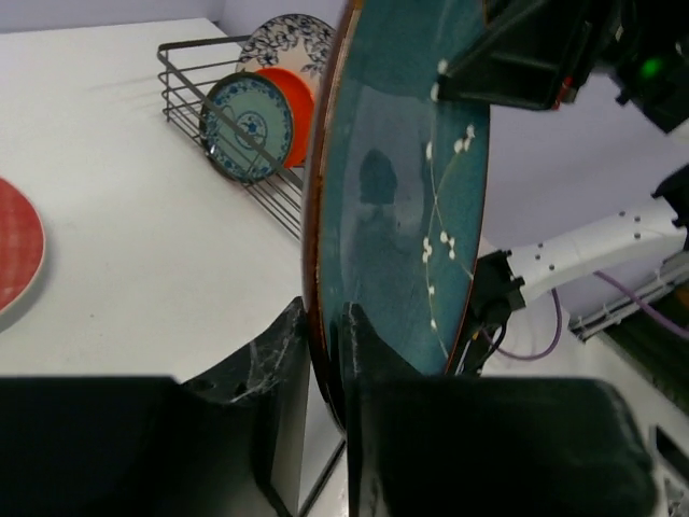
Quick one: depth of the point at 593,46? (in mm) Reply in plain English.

Estimated at 233 millimetres.

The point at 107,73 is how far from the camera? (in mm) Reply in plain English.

Its depth is about 623 millimetres.

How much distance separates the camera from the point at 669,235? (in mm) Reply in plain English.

I'd estimate 479 millimetres.

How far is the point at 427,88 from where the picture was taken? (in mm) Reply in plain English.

About 203 millimetres.

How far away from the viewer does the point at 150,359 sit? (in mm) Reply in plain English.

416 millimetres, roughly.

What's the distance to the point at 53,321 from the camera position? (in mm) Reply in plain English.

I'd say 393 millimetres.

